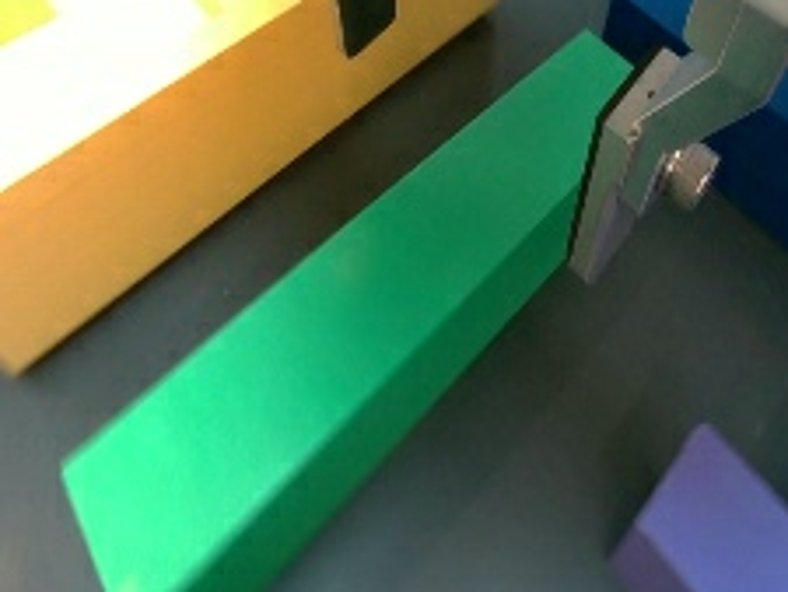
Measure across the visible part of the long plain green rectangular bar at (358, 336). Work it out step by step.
Physical span ≈ 5.3 cm
Edge pixels: (289, 274), (431, 403)
Apparent span = √((431 - 289)² + (403 - 274)²) = 192 px
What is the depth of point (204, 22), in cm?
17.8
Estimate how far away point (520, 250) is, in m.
0.166
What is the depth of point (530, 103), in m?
0.192
